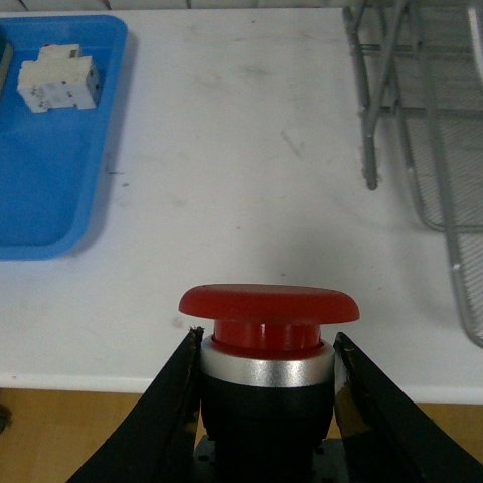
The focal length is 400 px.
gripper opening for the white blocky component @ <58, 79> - 8.6 cm
